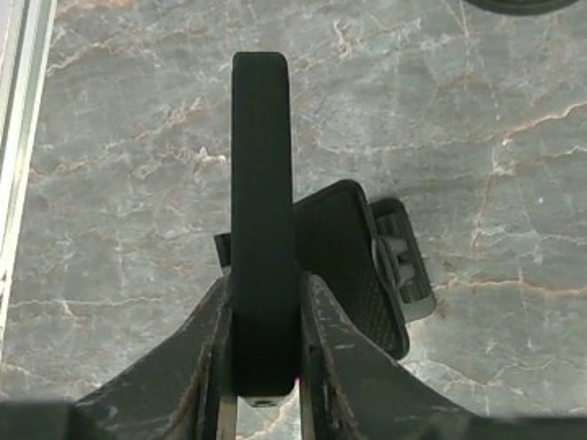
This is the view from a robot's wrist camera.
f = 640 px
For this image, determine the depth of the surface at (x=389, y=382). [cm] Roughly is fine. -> Roughly 9 cm.
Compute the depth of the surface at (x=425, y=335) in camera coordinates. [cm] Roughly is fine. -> Roughly 36 cm.
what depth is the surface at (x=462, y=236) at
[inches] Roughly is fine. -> Roughly 14 in.
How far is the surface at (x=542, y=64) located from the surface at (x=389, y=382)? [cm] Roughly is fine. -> Roughly 31 cm.
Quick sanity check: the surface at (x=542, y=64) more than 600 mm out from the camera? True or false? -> False.
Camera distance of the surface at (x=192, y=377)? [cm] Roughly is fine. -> Roughly 9 cm.
